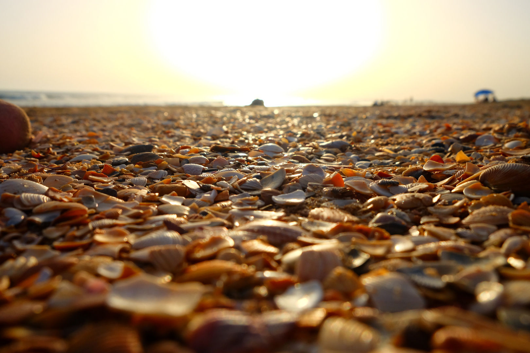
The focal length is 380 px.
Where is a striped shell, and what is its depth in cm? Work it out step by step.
Location: (158, 239)
Edge pixels: (132, 243), (180, 236)
Size in the image = √((180 − 132)² + (243 − 236)²) = 49 px
Physical size ≈ 2.5 cm
Depth = focal length × physical size / size in the image = 380 × 2.5 / 49 = 19.4 cm
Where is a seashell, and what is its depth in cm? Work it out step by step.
Location: (154, 296)
Edge pixels: (108, 294), (200, 297)
Size in the image = √((200 − 108)² + (297 − 294)²) = 92 px
Physical size ≈ 3.4 cm
Depth = focal length × physical size / size in the image = 380 × 3.4 / 92 = 14.0 cm
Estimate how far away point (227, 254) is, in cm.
17.6
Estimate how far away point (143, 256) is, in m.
0.177
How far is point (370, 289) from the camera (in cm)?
15.0
